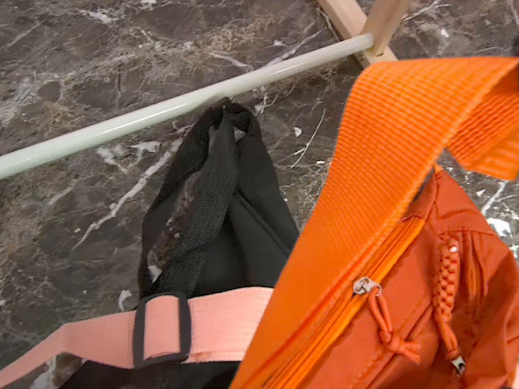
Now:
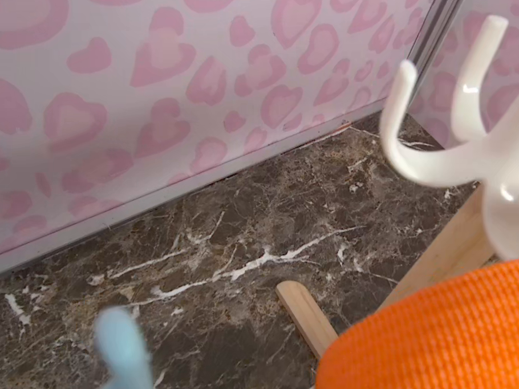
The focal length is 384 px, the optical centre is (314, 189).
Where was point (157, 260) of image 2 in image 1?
out of view
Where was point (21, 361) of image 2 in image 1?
out of view
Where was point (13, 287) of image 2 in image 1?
out of view
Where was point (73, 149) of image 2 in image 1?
out of view
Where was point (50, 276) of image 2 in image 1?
out of view
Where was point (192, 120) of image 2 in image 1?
out of view
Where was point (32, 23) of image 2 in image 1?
out of view
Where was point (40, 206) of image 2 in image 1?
out of view
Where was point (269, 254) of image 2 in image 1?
out of view
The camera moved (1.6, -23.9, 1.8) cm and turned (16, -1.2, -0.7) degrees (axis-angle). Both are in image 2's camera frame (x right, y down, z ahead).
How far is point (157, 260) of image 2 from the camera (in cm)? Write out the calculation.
Match in image 1: out of view, so can't triangulate
Estimated depth ≈ 43.9 cm
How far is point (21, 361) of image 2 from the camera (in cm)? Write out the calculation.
Match in image 1: out of view, so can't triangulate
Estimated depth ≈ 35.5 cm
